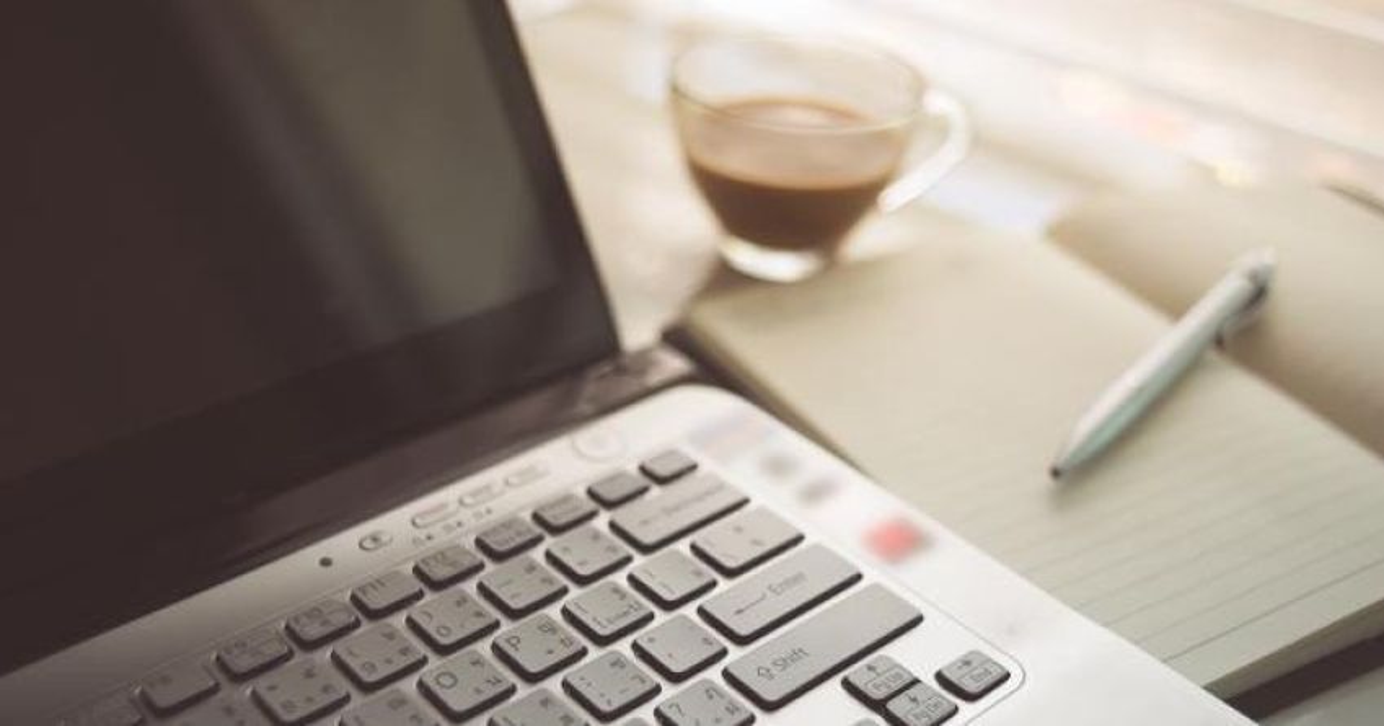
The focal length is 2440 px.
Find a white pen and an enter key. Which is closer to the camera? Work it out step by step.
White pen: pixel (1169, 359), depth ≈ 69.8 cm
Enter key: pixel (778, 593), depth ≈ 59.7 cm
Compare the depths: 59.7 < 69.8
Closer to the camera: enter key
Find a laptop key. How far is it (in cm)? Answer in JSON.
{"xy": [822, 646], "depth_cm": 58.3}
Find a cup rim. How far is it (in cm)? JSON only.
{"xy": [815, 43], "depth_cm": 81.3}
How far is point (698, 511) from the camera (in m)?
0.617
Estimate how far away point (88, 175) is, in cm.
59.6
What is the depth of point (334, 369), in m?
0.630
